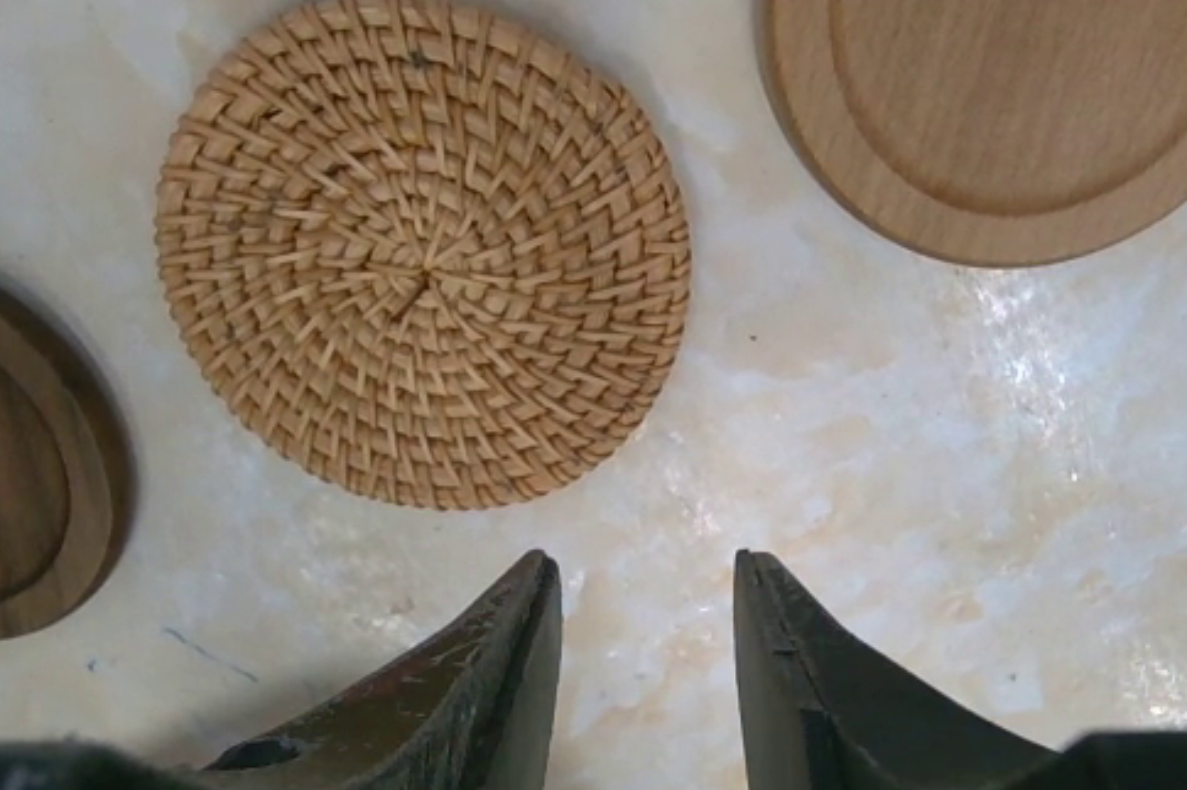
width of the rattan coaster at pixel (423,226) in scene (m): 0.098
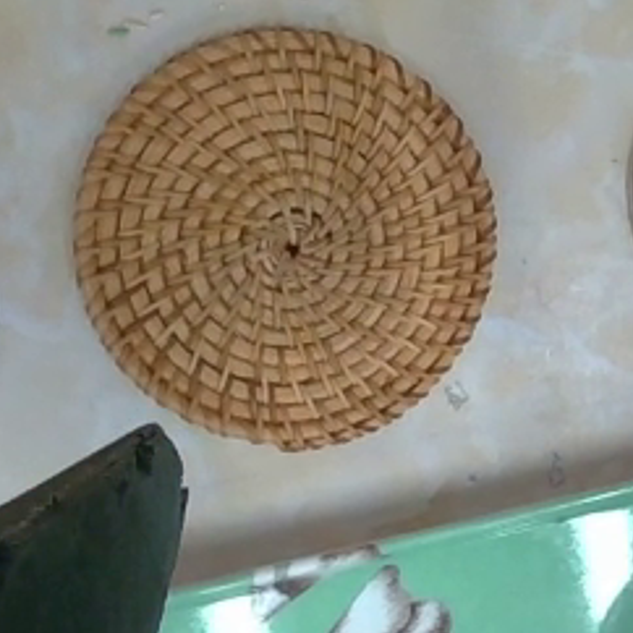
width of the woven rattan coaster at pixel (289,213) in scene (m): 0.106
